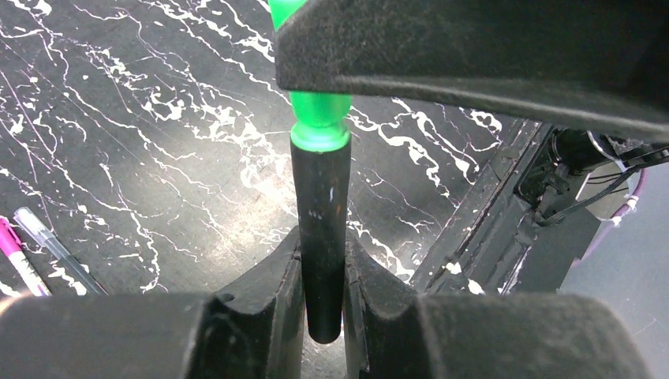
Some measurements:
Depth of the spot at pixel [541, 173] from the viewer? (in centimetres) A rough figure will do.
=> 43
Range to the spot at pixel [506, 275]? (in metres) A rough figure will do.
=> 0.39
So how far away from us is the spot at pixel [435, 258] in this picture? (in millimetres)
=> 386
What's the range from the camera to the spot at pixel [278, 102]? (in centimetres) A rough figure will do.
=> 40
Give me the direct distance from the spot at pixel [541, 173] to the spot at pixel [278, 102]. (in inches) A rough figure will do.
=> 13
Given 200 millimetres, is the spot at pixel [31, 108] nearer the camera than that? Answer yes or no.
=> No.
